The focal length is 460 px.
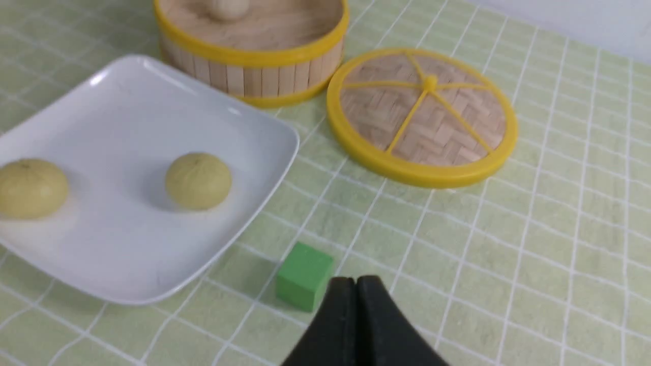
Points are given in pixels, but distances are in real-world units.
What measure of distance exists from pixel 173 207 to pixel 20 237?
4.65 inches

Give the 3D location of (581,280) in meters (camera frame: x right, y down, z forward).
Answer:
(0.229, 0.083, 0.431)

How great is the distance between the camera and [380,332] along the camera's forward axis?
0.086 meters

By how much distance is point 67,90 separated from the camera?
1.615 feet

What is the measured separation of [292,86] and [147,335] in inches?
11.73

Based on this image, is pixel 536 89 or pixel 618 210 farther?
pixel 536 89

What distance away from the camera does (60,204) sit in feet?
1.264

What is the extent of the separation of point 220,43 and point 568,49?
1.706 ft

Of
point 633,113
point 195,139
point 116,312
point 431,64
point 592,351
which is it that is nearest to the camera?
point 116,312

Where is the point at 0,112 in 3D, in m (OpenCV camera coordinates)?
(-0.335, -0.079, 0.462)

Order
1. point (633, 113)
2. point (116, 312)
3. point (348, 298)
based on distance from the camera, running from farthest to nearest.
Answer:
point (633, 113) > point (116, 312) > point (348, 298)

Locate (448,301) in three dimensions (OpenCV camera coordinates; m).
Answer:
(0.098, 0.095, 0.399)

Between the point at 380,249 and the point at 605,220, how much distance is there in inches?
9.87

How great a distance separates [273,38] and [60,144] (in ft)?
0.879

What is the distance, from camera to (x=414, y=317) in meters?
0.384

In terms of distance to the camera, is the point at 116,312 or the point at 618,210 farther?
the point at 618,210

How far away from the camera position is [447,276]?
41.5 centimetres

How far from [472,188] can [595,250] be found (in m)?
0.130

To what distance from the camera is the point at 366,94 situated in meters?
0.528

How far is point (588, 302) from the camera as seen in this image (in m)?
0.416

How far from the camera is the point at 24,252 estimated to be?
14.29 inches

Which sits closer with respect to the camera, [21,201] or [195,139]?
[21,201]

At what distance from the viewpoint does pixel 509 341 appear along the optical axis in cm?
38.0
